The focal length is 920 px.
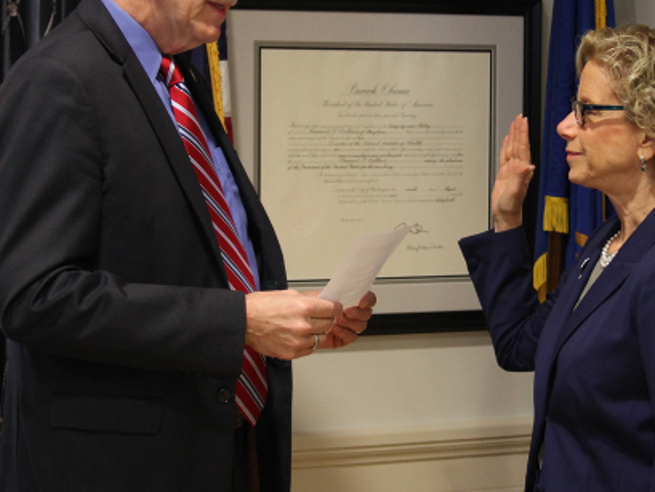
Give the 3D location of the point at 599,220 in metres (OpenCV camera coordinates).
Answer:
(0.66, -0.06, 2.16)

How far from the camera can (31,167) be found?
1.28 metres

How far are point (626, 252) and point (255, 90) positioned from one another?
3.81 ft

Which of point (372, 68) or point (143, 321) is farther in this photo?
point (372, 68)

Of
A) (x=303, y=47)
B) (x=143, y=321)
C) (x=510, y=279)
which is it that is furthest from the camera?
(x=303, y=47)

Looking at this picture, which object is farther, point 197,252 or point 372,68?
point 372,68

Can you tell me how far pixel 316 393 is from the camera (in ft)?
7.82

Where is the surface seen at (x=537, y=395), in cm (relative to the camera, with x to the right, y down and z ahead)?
(36, 26, 156)

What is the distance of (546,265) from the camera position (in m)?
2.25

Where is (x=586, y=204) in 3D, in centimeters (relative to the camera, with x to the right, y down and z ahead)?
(62, -10, 214)

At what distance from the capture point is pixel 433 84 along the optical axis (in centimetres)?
237

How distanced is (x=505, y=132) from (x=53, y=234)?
56.4 inches

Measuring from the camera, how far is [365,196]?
2.37 m

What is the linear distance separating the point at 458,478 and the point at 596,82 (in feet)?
4.16

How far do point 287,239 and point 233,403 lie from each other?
987mm

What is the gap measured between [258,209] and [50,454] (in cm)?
54

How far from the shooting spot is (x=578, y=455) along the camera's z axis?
1.46 meters

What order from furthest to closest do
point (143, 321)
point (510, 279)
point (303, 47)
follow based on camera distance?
point (303, 47) → point (510, 279) → point (143, 321)

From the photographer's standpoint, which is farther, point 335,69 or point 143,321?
point 335,69

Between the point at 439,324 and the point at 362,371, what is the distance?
0.77 ft

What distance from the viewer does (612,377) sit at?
4.58ft

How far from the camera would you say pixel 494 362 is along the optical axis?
2444mm

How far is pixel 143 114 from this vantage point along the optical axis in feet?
4.55
